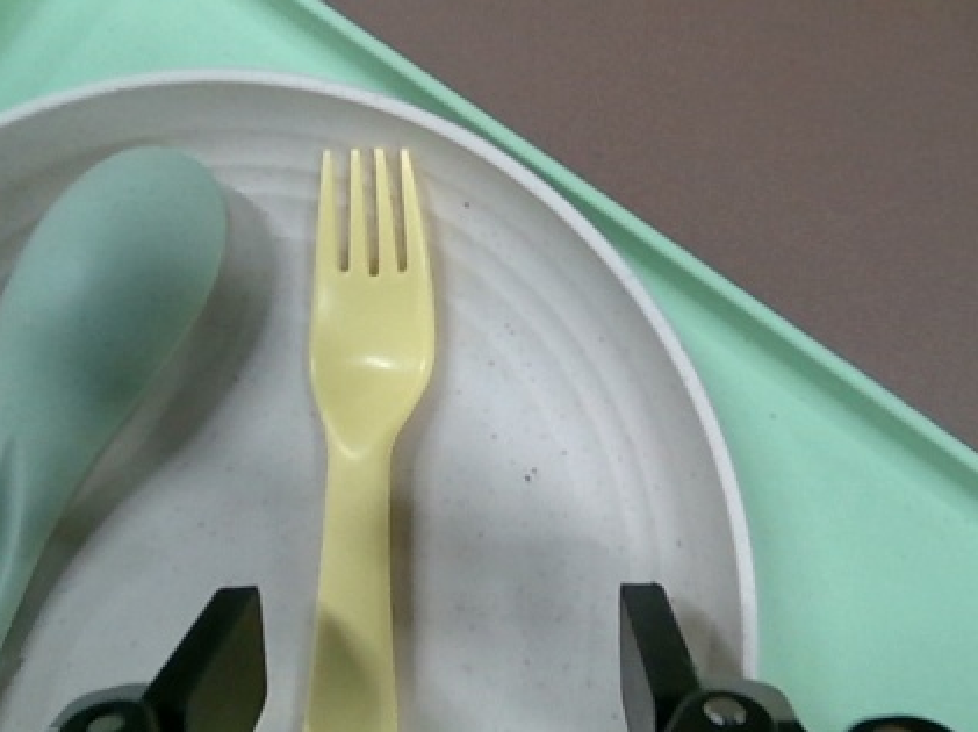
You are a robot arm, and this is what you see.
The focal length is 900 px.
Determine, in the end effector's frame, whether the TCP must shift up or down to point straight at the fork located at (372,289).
up
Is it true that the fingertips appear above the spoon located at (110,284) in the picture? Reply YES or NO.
NO
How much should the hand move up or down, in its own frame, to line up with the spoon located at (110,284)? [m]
0.062 metres up
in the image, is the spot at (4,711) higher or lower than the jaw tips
lower
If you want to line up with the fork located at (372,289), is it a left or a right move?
left
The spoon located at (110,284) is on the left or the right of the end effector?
left
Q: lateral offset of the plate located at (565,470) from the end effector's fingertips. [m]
0.024 metres to the right
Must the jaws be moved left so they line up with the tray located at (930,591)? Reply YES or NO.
NO
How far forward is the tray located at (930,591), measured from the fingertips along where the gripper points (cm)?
roughly 1.3 centimetres
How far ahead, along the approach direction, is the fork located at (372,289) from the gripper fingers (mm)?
roughly 20 millimetres
